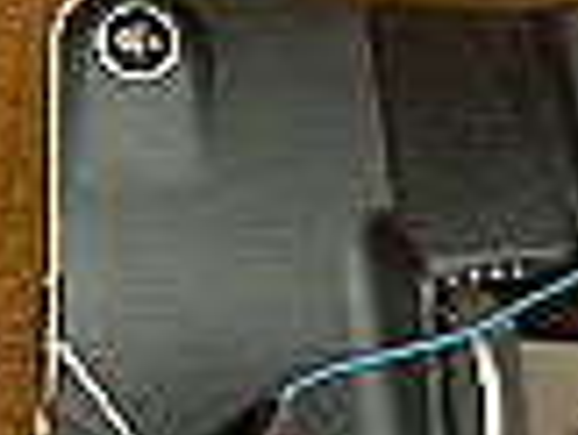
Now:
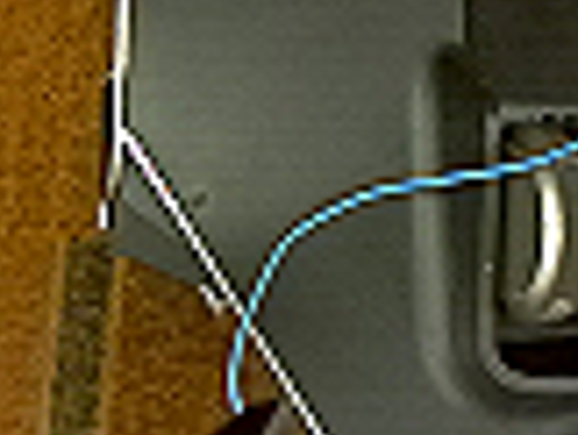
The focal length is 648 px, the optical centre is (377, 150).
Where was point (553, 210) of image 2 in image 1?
[490, 376]
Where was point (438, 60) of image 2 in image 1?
[370, 229]
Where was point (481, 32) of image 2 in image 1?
[409, 194]
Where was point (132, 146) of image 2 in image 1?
[67, 354]
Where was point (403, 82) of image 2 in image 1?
[336, 254]
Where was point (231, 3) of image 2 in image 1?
[163, 199]
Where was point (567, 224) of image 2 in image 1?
[505, 395]
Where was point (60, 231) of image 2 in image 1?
[3, 427]
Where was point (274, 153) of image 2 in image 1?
[214, 343]
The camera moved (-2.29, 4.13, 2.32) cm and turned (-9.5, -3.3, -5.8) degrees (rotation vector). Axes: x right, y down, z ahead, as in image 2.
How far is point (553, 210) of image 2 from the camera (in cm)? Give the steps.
Match in image 1: (490, 376)
Lens distortion: small
Corrected for the turn = (490, 376) rotated by (9.5, 3.3, 5.8) degrees = (506, 275)
Disparity in y = 275 - 210 = 65 px
Pixels from centre = 275 - 150 = 125 px
Depth = (focal length * move down - pixels from centre * move ahead) / disparity = (648 * 4.13 - 125 * 2.32) / 65 = (2676.24 - 290) / 65 = 2386.24 / 65 = 36.7 cm
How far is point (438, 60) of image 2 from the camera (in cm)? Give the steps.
Match in image 1: (370, 229)
Lens distortion: small
Corrected for the turn = (370, 229) rotated by (9.5, 3.3, 5.8) degrees = (405, 122)
Disparity in y = 122 - 60 = 62 px
Pixels from centre = 122 - 150 = -28 px
Depth = (focal length * move down - pixels from centre * move ahead) / disparity = (648 * 4.13 - (-28) * 2.32) / 62 = (2676.24 - (-64.96)) / 62 = 2741.2 / 62 = 44.2 cm
